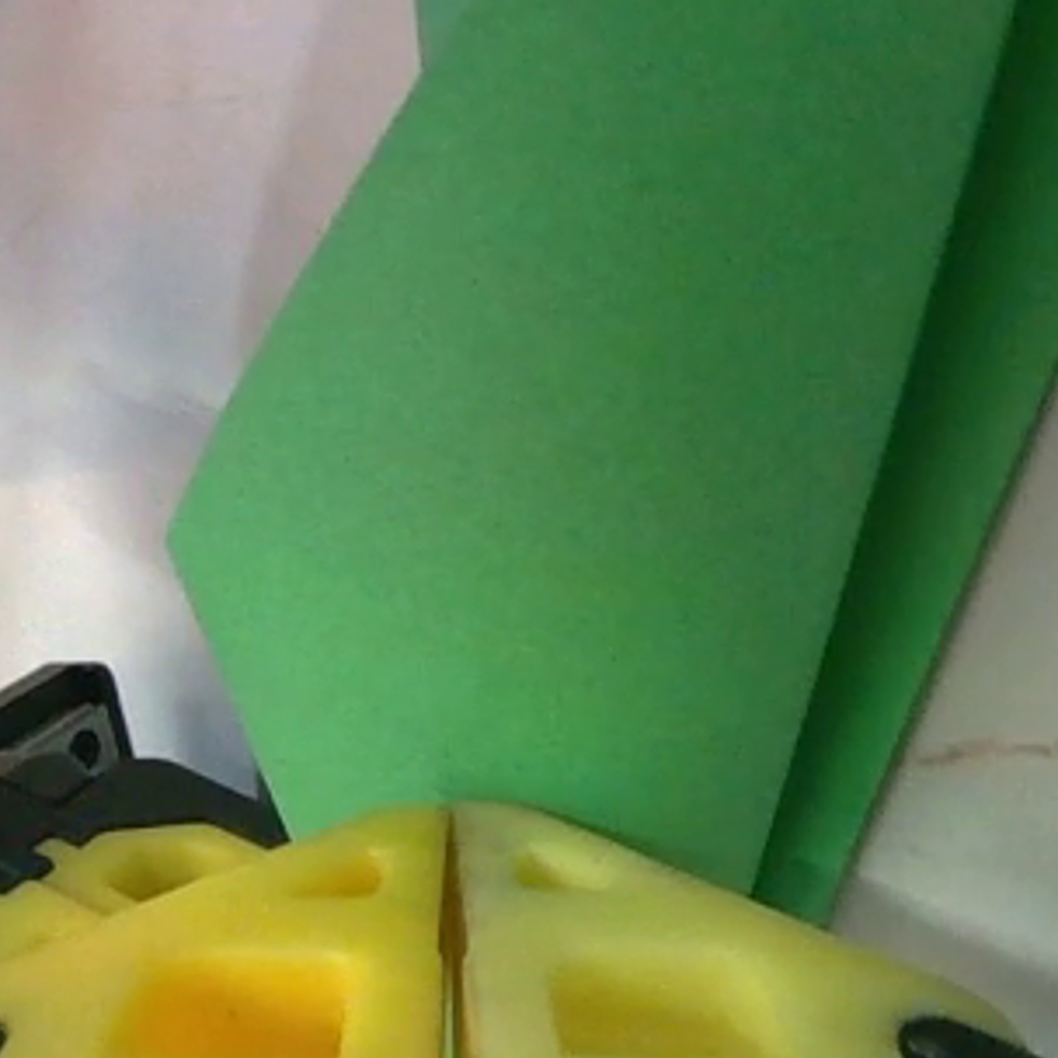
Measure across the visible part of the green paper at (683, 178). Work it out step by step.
Actual span ≈ 3.4 cm
Opposite edges: (412, 98), (939, 255)
Apparent span = √((939 - 412)² + (255 - 98)²) = 550 px
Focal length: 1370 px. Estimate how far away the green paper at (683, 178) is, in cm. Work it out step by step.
Depth = focal length × actual span / apparent span = 1370 × 3.4 / 550 = 8.5 cm
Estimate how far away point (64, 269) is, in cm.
22.3
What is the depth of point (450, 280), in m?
0.089
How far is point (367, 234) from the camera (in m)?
0.091
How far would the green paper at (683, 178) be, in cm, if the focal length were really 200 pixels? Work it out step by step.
Depth = focal length × actual span / apparent span = 200 × 3.4 / 550 = 1.2 cm
